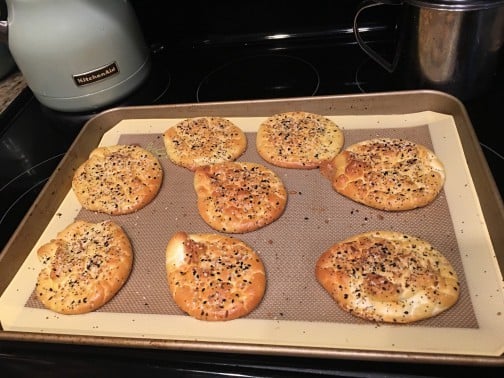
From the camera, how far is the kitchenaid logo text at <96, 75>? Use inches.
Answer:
~30.9 inches
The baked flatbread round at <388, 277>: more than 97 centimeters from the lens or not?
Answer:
No
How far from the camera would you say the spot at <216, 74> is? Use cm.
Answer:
~89.9 centimeters
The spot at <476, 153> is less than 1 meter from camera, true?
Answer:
Yes
